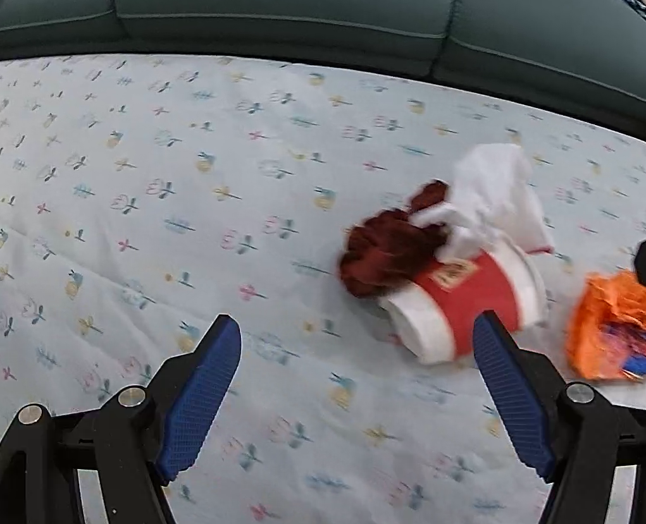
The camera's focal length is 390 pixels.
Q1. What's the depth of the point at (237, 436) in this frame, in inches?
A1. 8.1 inches or so.

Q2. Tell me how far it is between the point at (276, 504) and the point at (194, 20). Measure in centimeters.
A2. It's about 77.5 centimeters.

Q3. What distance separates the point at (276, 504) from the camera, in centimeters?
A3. Its depth is about 18.9 centimeters.

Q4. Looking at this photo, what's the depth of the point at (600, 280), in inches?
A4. That's 8.8 inches.

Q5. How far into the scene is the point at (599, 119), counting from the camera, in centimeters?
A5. That's 72.4 centimeters.

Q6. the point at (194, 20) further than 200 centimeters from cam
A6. No.

